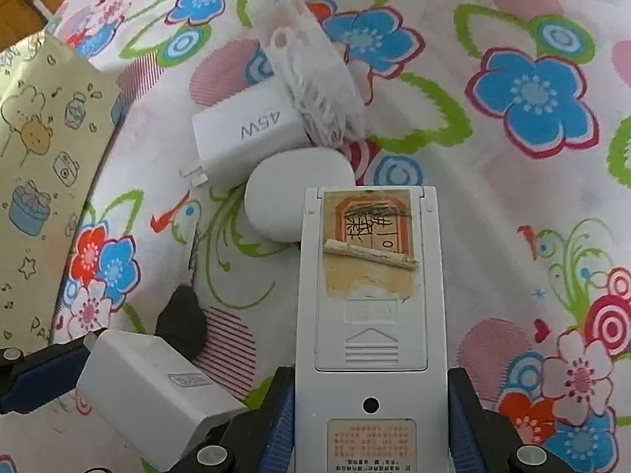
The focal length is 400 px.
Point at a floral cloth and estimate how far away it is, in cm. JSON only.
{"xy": [521, 86], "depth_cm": 20.7}
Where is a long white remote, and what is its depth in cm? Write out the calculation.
Position in the image: (372, 457)
Opposite edges: (295, 377), (446, 377)
Apparent size = 446 - 295 = 151 px
True size ≈ 4.3 cm
Distance from the camera = focal length × true size / apparent size = 400 × 4.3 / 151 = 11.4 cm
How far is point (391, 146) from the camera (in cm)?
20.4
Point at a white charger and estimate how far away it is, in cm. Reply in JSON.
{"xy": [144, 389], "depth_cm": 9.9}
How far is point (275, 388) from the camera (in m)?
0.106
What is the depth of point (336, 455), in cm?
10.4
